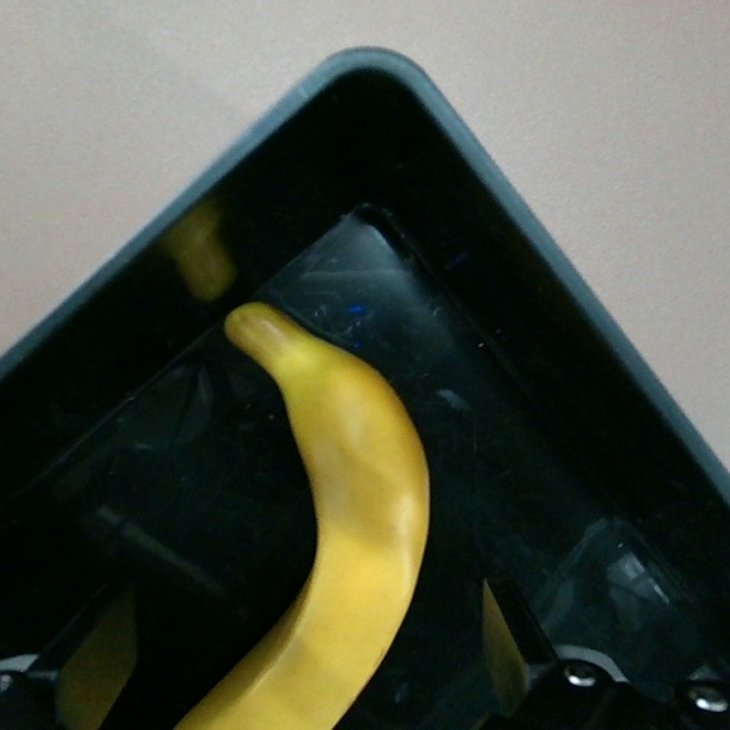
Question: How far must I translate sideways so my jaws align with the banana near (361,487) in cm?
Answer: Estimate: 1.4 cm to the right.

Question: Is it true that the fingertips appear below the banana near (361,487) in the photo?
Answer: Yep.

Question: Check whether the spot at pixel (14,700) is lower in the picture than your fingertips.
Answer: Yep.

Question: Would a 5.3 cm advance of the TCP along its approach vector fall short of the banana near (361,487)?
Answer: Nope.

